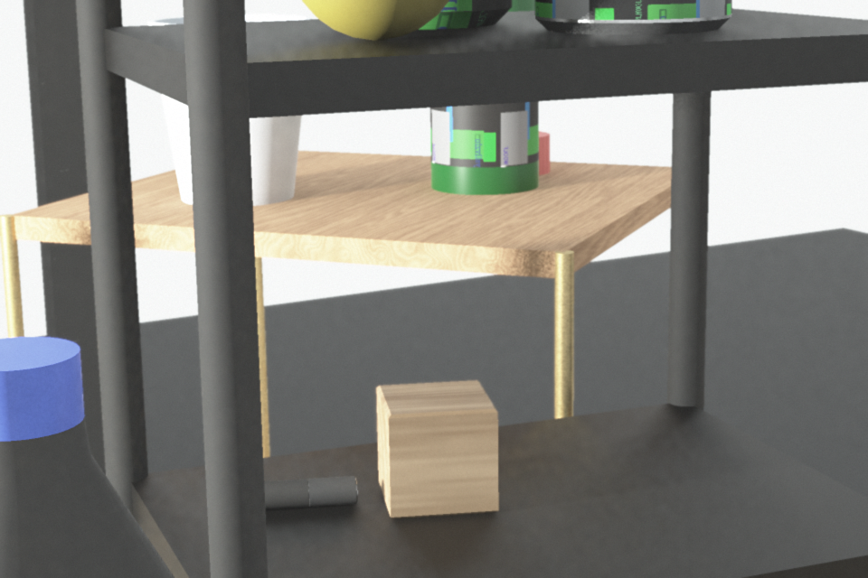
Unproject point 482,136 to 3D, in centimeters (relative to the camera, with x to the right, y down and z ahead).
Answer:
(2.6, -8.1, 86.0)

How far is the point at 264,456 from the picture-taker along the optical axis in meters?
1.11

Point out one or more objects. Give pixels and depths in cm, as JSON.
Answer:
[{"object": "block", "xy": [438, 449], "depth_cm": 58.6}]

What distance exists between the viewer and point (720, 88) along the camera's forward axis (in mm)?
493

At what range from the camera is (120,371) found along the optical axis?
24.54 inches

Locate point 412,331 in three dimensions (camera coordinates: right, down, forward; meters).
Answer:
(-0.068, 0.137, 5.147)

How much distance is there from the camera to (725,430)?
2.254 feet

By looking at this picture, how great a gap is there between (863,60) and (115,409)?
1.010ft

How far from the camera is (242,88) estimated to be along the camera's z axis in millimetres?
433

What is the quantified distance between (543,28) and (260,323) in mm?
562

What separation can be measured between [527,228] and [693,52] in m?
0.29

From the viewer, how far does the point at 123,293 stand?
2.026 ft

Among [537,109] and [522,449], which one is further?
[537,109]

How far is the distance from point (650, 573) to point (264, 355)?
0.59 meters

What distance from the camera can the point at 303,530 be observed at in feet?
1.91

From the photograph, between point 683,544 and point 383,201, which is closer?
point 683,544

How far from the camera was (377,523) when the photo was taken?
1.926 ft

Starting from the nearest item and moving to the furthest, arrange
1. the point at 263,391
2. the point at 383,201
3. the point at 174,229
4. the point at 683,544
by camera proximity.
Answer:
the point at 683,544
the point at 174,229
the point at 383,201
the point at 263,391
